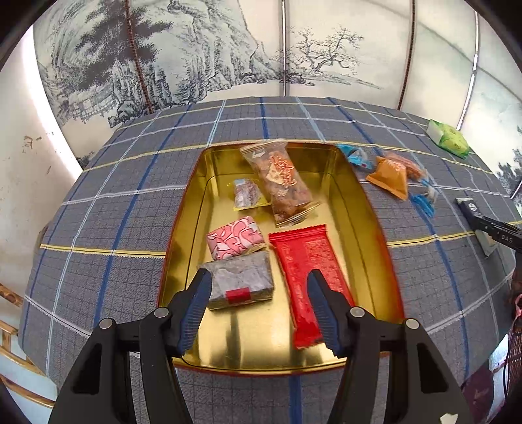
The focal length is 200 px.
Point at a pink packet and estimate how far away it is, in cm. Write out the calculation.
Position in the image: (238, 237)
Endpoints: (209, 247), (259, 230)
Size in the image = sqrt((259 - 209)^2 + (247 - 230)^2) = 53 px
Actual size: about 4.8 cm
Distance = focal length * actual size / size in the image = 200 * 4.8 / 53 = 18.1 cm
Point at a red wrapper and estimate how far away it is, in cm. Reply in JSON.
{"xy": [303, 250], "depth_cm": 18.0}
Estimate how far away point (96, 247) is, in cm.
20.6
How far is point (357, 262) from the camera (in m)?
0.183
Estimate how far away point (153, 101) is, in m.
0.550
